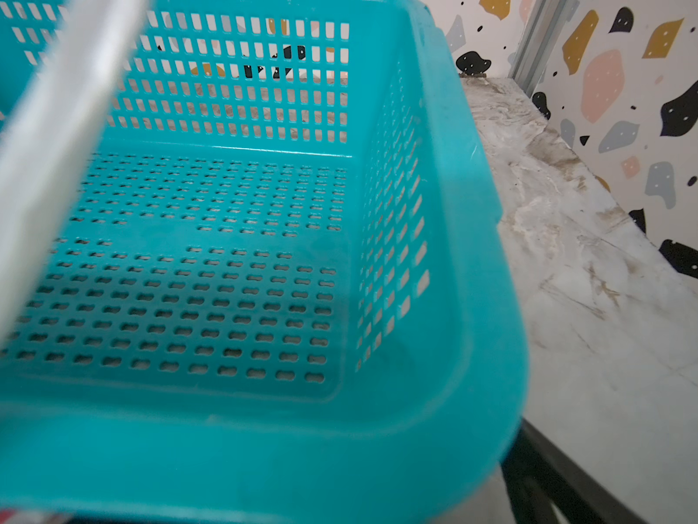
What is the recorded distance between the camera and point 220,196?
8.57 inches

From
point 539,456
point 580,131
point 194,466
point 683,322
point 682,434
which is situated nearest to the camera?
point 194,466

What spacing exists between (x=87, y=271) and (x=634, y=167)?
44.3 cm

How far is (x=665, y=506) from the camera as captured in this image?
12.4 centimetres

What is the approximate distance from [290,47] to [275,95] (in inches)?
1.27

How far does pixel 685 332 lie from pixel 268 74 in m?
0.309

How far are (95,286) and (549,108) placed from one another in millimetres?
479

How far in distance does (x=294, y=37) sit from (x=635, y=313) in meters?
0.273

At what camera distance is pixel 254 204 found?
0.217 m

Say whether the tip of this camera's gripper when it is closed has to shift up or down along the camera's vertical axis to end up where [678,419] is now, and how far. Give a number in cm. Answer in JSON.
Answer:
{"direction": "down", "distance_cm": 2.4}

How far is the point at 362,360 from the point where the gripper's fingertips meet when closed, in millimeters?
45

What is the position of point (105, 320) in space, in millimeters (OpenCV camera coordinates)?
(-132, 30, 162)

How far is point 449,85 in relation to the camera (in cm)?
12.2

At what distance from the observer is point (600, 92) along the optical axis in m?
0.296

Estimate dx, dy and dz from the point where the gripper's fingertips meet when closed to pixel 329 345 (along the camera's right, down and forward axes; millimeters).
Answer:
(-13, -9, 62)

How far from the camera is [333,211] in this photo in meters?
0.215

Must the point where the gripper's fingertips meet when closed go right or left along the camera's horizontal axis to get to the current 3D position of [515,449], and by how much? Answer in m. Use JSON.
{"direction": "right", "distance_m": 0.047}

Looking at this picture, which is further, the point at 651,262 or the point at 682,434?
the point at 651,262

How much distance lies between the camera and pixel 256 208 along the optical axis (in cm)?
21.3

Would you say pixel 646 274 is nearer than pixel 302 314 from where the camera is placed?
No

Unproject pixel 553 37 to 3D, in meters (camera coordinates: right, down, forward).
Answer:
(0.245, -0.249, 0.342)

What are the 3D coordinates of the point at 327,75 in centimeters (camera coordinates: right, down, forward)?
(-1.5, -12.4, 20.9)

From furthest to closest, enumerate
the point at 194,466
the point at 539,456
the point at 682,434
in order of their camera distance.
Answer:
the point at 682,434, the point at 539,456, the point at 194,466

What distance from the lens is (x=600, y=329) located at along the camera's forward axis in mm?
171

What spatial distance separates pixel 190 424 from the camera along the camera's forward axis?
52mm

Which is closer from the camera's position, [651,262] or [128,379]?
[128,379]

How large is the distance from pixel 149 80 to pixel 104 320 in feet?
0.533
